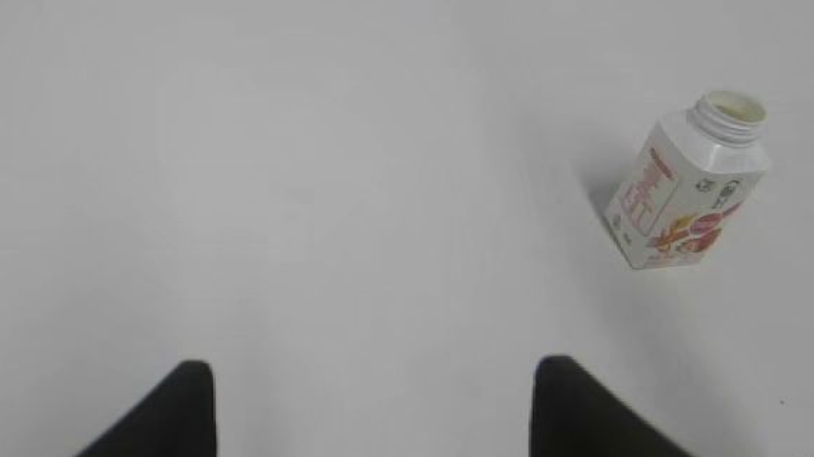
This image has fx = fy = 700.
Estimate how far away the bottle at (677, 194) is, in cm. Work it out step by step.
Real size ≈ 12.5 cm
Endpoints: (629, 263), (747, 96)
Apparent size = √((747 - 629)² + (263 - 96)²) = 204 px
Distance from the camera = focal length × real size / apparent size = 700 × 12.5 / 204 = 42.9 cm
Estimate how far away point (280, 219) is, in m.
0.462
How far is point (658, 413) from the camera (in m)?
0.395
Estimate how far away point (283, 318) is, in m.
0.410
